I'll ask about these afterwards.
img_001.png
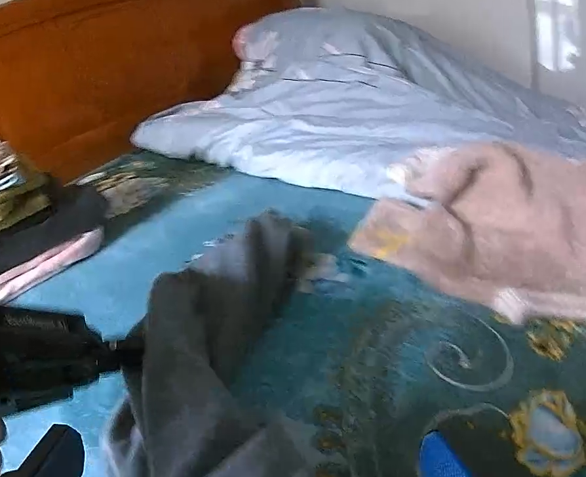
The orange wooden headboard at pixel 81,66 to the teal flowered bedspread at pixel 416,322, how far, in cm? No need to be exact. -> approximately 113 centimetres
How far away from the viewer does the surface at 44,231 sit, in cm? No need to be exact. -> approximately 56 centimetres
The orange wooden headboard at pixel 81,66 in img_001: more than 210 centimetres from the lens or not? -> nope
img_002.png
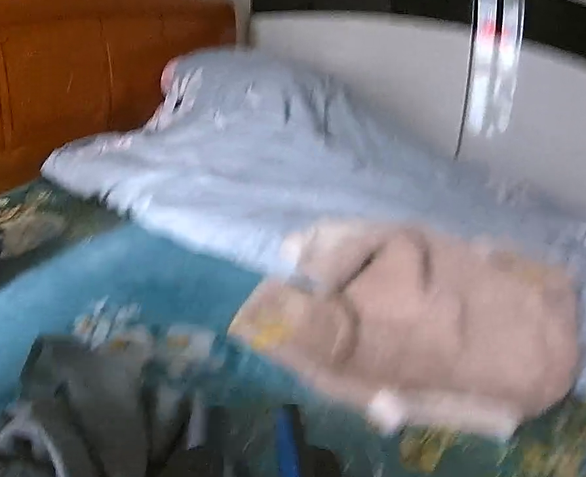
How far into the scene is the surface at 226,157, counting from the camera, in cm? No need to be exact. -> approximately 89 centimetres
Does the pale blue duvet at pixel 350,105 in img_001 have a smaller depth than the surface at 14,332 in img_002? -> nope
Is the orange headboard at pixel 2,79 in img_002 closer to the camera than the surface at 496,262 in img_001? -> nope
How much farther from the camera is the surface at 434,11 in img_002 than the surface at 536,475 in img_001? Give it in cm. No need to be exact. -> 260 centimetres
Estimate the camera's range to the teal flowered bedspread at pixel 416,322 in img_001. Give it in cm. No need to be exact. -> approximately 38 centimetres
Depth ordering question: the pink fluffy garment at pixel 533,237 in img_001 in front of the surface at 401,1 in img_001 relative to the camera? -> yep
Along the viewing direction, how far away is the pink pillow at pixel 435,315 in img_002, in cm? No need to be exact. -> approximately 48 centimetres
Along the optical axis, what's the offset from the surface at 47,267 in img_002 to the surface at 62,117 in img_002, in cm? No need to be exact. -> approximately 45 centimetres
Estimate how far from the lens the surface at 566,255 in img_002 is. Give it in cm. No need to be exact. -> approximately 68 centimetres
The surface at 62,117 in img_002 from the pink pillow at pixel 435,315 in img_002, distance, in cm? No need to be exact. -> approximately 115 centimetres
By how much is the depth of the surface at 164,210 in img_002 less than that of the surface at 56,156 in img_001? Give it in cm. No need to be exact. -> 26 centimetres
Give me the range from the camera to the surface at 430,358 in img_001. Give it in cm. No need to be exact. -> approximately 33 centimetres
